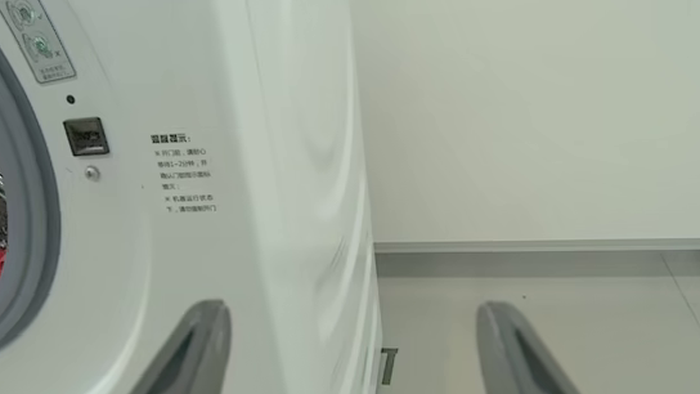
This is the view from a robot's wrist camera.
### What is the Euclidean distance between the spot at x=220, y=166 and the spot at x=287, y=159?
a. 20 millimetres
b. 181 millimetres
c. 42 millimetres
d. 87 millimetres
d.

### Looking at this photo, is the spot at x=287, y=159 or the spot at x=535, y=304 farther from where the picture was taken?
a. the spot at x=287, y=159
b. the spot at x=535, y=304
b.

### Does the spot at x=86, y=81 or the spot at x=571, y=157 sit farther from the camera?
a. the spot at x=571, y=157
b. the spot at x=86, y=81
a.

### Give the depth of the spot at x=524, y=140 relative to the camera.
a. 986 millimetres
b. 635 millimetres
a.

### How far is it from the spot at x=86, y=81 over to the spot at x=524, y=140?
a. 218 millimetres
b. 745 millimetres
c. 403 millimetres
b.

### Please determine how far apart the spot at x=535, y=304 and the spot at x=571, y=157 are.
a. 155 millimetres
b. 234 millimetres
b.

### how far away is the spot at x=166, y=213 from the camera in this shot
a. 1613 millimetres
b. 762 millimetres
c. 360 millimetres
c.

